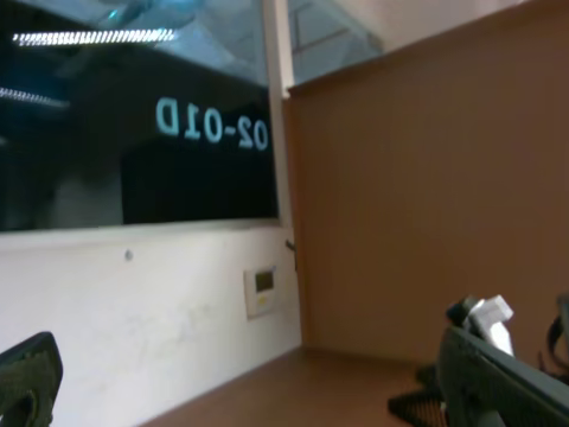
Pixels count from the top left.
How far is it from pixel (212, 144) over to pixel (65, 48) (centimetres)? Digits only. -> 39.5
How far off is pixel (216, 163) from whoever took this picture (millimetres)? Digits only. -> 995
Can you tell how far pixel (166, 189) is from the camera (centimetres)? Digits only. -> 85.5
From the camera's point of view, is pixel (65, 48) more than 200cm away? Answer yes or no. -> No.
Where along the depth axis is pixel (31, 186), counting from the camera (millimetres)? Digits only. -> 623
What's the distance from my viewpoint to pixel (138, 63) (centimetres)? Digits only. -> 83.4
